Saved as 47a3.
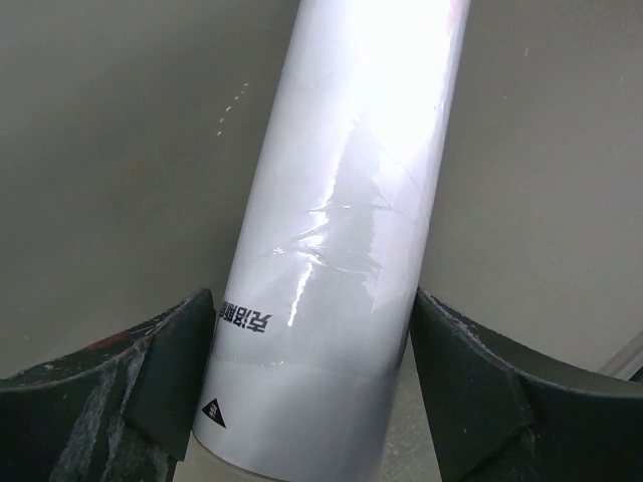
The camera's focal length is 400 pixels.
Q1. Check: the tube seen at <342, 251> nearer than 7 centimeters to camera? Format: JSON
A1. {"result": false}

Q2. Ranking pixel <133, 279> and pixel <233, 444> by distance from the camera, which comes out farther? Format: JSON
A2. {"result": "pixel <133, 279>"}

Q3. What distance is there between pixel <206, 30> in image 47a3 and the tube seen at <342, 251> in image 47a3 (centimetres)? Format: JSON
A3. {"result_cm": 13.3}

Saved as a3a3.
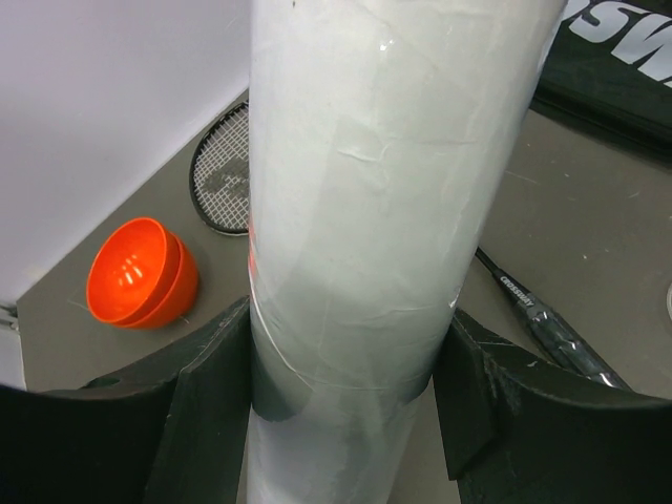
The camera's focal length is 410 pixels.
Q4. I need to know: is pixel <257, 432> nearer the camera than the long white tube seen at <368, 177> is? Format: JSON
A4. {"result": false}

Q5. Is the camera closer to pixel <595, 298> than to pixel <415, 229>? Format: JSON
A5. {"result": false}

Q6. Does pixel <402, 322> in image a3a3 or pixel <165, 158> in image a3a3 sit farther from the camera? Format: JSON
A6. {"result": "pixel <165, 158> in image a3a3"}

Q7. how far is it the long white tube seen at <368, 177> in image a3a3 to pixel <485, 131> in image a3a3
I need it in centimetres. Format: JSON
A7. {"result_cm": 2.4}

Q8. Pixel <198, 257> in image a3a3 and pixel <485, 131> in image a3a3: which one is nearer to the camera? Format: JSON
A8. {"result": "pixel <485, 131> in image a3a3"}

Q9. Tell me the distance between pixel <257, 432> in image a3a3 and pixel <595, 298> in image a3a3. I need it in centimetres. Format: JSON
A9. {"result_cm": 27.2}

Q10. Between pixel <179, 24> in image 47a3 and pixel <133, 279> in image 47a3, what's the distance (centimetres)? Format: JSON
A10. {"result_cm": 11.7}

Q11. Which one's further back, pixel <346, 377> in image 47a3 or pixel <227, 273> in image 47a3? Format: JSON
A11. {"result": "pixel <227, 273> in image 47a3"}

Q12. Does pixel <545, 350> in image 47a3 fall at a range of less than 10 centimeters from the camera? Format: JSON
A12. {"result": false}

